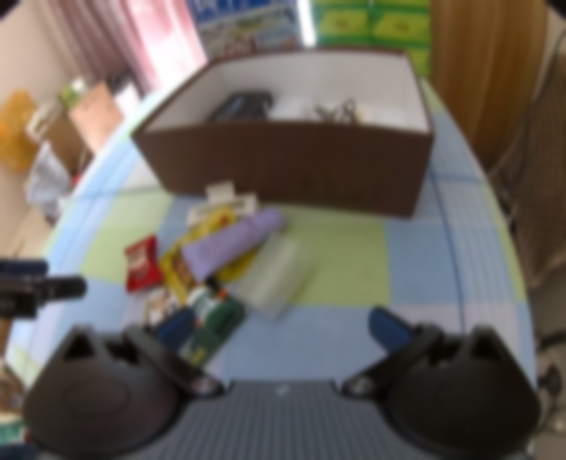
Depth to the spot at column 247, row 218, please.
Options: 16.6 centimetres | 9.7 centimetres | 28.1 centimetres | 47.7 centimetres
28.1 centimetres
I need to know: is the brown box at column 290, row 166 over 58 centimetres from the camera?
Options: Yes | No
No
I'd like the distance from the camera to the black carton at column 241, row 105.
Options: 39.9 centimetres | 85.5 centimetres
39.9 centimetres
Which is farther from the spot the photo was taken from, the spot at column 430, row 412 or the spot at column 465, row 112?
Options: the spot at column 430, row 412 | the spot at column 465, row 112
the spot at column 465, row 112
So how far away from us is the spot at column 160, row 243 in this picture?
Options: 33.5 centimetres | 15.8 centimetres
33.5 centimetres
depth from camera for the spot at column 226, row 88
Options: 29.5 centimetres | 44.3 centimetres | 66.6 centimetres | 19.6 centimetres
44.3 centimetres
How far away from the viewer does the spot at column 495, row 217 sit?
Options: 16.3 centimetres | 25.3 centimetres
25.3 centimetres
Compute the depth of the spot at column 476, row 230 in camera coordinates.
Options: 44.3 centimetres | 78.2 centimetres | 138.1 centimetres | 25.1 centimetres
25.1 centimetres
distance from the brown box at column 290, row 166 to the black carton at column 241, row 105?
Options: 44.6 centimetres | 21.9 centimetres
21.9 centimetres
